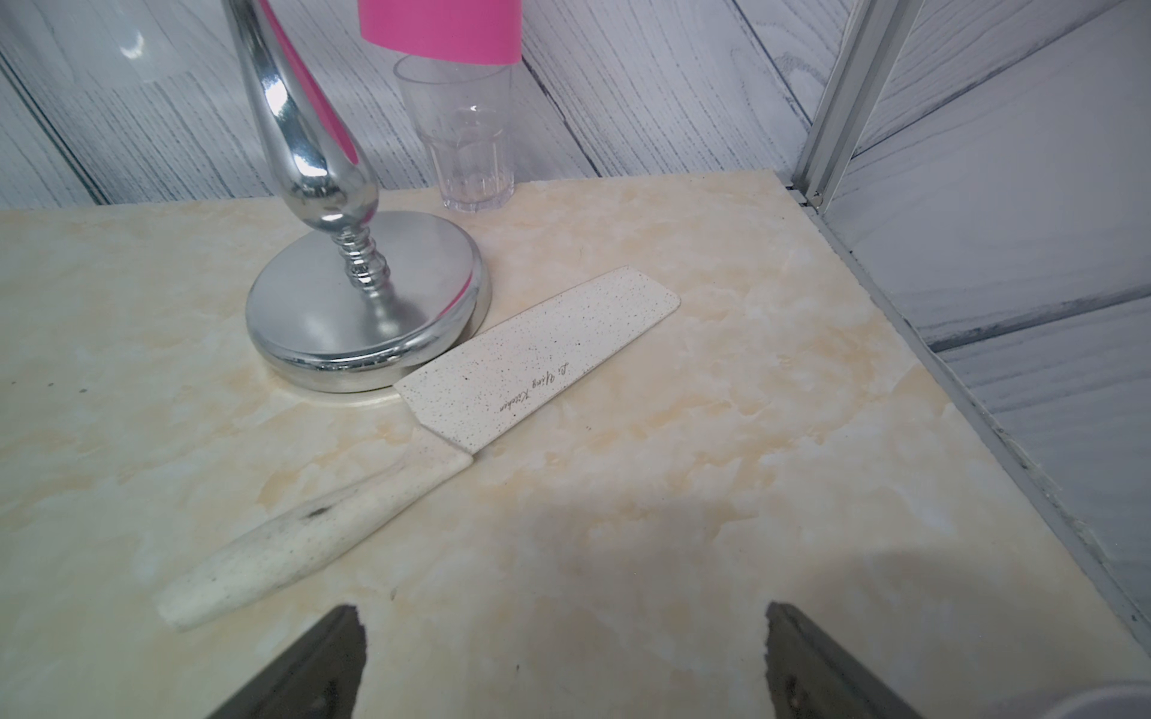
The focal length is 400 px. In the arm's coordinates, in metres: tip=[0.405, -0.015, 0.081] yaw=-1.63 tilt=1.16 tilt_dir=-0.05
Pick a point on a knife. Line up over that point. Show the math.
Knife: at (493, 380)
Going straight down, the gripper lands at: (574, 649)
Offset right in the image ≈ -0.045 m
Offset up in the image ≈ 0.116 m
Image right, in the arm's axes = (cos(yaw), sin(yaw)) = (cos(-1.63), sin(-1.63)) = (-0.059, -0.998)
Image up, in the arm's axes = (-sin(yaw), cos(yaw)) = (0.998, -0.059)
Move = offset right * image right + offset up * image up = -0.045 * (-0.059, -0.998) + 0.116 * (0.998, -0.059) = (0.118, 0.038) m
New position = tip + move = (0.405, -0.015) + (0.118, 0.038) = (0.523, 0.023) m
Distance to move = sqrt(0.118^2 + 0.038^2) = 0.124 m
Lined up before moving (within 0.02 m)? 0.124 >= 0.02, so no
